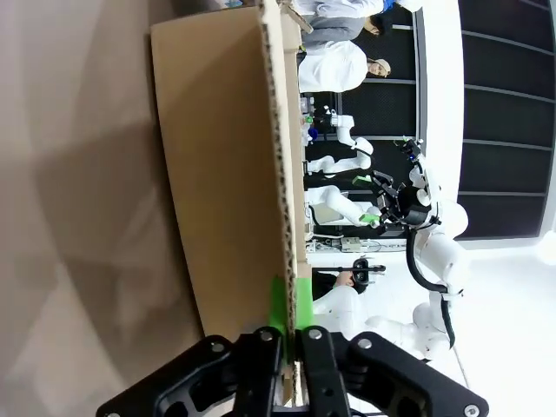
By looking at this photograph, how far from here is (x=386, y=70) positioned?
2674 millimetres

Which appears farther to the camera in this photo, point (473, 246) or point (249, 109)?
point (473, 246)

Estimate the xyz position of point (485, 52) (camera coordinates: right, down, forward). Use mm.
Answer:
(3010, -2330, 3432)

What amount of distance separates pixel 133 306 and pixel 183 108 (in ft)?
0.454

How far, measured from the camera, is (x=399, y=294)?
417.6cm

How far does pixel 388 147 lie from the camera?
4.364 metres

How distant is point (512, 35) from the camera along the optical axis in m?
3.206

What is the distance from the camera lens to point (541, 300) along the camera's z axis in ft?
10.922

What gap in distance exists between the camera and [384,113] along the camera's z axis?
4179 millimetres

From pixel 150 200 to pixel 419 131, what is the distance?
4613 millimetres

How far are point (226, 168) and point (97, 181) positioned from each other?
0.275ft

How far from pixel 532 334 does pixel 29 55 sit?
475.8cm

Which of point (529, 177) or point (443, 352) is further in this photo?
point (529, 177)

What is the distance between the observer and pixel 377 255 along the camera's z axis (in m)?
4.925

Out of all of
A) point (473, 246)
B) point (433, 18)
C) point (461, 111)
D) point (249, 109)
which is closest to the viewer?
point (249, 109)

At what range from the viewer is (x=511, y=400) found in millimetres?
2275

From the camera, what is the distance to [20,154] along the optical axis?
0.102m

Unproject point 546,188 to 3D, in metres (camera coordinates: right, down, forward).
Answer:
(4.667, -0.437, 4.032)

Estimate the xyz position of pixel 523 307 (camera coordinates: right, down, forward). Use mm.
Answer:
(3461, 1335, 3323)

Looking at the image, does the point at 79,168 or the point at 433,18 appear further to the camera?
the point at 433,18

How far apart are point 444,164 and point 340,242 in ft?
6.862

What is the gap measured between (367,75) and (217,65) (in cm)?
442.8

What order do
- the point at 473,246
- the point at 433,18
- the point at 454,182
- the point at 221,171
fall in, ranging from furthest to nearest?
the point at 473,246 > the point at 454,182 > the point at 433,18 > the point at 221,171
